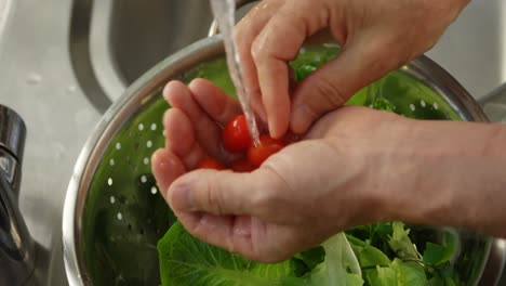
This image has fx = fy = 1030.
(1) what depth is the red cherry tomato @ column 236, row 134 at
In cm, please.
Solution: Approximately 71.6 cm
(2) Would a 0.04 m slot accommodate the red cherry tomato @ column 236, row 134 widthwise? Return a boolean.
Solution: True
